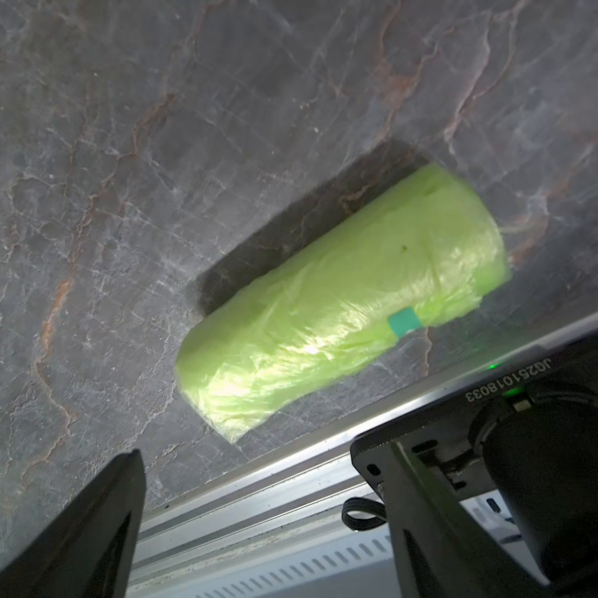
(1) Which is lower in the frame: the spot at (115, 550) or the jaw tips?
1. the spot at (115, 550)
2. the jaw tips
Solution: 1
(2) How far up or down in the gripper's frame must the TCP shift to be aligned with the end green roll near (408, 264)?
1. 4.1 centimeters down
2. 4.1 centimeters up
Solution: 2
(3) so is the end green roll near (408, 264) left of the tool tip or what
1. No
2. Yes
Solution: 1
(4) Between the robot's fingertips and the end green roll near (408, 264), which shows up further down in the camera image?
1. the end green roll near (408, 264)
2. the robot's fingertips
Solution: 2
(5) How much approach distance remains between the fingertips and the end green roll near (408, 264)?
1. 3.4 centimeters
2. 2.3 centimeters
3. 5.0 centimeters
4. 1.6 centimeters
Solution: 3
